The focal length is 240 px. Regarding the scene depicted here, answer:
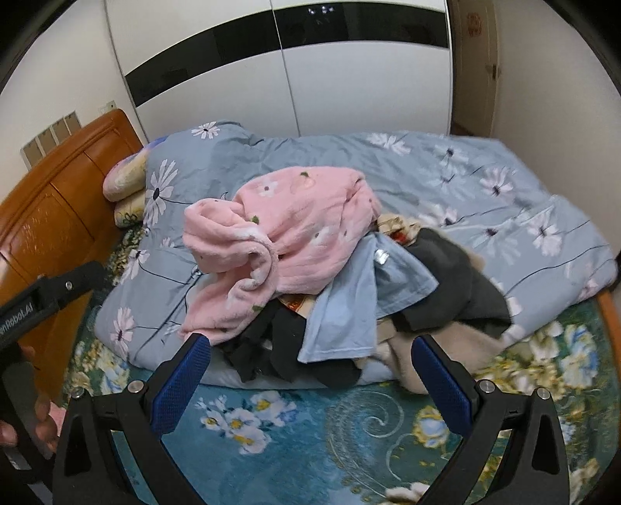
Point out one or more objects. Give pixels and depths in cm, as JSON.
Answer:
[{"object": "teal flowered bedsheet", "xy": [311, 434], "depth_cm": 35.9}, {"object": "fluffy pink garment", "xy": [294, 241], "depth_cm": 31.1}, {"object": "light blue garment", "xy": [361, 303], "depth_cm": 31.0}]

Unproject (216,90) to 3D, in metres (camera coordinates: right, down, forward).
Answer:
(-0.469, -0.903, 0.911)

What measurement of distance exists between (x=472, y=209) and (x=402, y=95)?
80.8 centimetres

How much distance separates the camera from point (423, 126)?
105.0cm

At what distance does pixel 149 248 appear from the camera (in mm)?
633

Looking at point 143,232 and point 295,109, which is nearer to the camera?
point 143,232

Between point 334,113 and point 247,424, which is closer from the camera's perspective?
point 247,424

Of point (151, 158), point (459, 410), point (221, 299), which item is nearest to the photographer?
point (459, 410)

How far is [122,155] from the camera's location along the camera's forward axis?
77.4 centimetres

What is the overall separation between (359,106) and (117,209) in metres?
1.24

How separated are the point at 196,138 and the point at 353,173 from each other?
690 millimetres

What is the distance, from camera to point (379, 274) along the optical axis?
1.050 ft

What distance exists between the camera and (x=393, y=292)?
331 mm

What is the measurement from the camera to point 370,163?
0.77 meters

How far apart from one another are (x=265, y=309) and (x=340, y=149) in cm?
77.3

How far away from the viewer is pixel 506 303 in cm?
31.5

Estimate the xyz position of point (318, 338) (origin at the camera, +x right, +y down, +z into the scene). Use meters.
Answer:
(0.013, 0.093, 0.303)

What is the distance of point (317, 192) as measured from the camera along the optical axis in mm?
313
